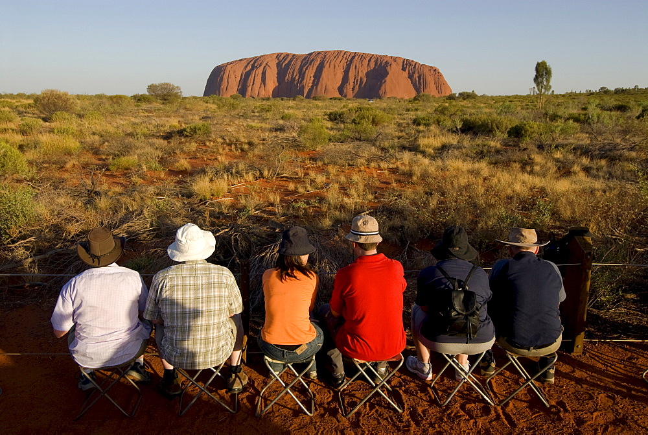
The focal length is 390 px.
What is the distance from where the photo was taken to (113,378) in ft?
10.8

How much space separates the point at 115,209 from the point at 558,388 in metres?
6.95

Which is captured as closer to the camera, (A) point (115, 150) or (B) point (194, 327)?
(B) point (194, 327)

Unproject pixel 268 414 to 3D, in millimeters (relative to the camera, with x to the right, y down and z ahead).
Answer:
(-418, 1485, 2945)

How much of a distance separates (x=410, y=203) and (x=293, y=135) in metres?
8.26

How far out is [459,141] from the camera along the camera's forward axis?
13633mm

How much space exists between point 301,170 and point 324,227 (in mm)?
4407

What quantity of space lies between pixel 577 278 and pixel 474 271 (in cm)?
138

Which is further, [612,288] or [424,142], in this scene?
[424,142]

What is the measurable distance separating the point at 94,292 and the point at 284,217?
404 cm

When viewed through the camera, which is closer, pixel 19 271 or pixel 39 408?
pixel 39 408

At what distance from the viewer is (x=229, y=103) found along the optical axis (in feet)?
102

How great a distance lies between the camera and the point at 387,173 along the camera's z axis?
33.1 ft

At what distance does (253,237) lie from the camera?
5.39 metres

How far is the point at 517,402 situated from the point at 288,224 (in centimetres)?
408

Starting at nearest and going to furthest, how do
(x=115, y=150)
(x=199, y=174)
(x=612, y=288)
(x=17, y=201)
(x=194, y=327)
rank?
(x=194, y=327)
(x=612, y=288)
(x=17, y=201)
(x=199, y=174)
(x=115, y=150)

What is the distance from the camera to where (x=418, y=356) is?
326 centimetres

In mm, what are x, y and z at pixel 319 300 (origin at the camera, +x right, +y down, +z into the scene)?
(-56, 953, 4488)

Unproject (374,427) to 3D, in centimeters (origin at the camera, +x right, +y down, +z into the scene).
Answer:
(36, 150, 279)

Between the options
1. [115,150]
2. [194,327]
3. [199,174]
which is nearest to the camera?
[194,327]

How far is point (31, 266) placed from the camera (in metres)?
5.20

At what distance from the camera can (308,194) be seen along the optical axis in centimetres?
827

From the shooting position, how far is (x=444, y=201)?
7.28 meters
